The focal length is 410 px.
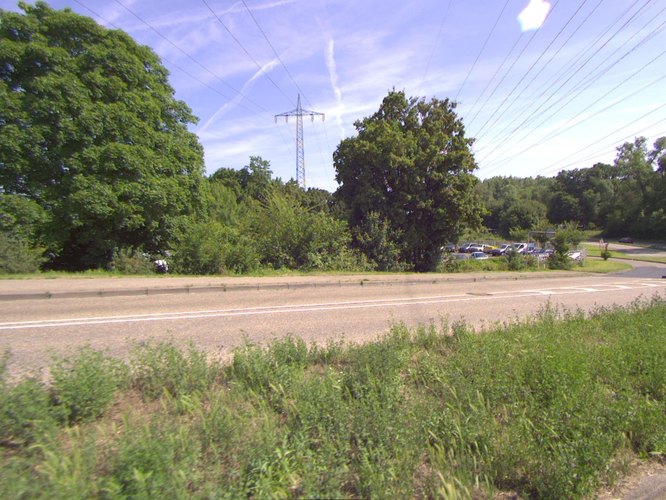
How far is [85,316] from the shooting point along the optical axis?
6.11 m

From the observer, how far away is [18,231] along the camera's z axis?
13049 mm

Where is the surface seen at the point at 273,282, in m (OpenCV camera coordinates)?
(-1.80, 0.93, 12.40)

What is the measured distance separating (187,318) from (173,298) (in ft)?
8.68

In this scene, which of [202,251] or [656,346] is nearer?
[656,346]

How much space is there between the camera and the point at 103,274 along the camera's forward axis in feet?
37.7

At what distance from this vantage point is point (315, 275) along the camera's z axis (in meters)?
14.3

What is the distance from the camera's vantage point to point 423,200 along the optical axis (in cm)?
2144

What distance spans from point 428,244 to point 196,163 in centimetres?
1353

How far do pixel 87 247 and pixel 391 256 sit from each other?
45.7ft

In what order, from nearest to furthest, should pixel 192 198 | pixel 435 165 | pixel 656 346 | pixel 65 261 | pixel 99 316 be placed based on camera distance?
pixel 656 346 → pixel 99 316 → pixel 65 261 → pixel 192 198 → pixel 435 165

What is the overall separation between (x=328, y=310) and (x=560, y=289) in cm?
926

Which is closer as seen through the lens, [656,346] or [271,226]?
[656,346]

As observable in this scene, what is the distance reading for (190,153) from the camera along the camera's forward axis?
17879 millimetres

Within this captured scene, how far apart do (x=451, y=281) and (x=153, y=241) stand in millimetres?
11798

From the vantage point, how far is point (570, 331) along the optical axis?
4989 mm

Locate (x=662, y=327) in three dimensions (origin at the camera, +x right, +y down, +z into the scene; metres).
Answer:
(3.47, 0.78, 4.31)

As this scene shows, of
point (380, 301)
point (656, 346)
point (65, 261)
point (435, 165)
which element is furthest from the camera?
point (435, 165)

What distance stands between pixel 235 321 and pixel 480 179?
19.1 metres

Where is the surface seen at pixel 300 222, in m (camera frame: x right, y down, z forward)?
(-1.54, -1.24, 19.61)

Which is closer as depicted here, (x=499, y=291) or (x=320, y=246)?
(x=499, y=291)

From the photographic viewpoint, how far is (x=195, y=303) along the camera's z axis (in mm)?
7611

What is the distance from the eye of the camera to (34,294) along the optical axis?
8593mm
